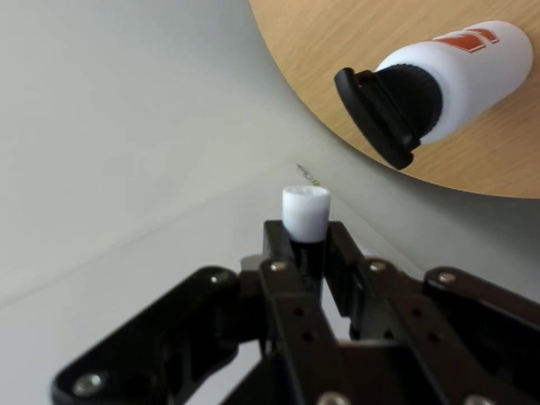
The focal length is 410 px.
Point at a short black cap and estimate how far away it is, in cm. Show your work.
Position in the image: (390, 97)
Opposite edges: (359, 128), (431, 76)
Size in the image = √((431 - 359)² + (128 - 76)²) = 89 px
Physical size ≈ 7.4 cm
Depth = focal length × physical size / size in the image = 410 × 7.4 / 89 = 34.1 cm
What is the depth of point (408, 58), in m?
0.356
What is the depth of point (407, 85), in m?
0.339
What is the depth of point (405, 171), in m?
0.626
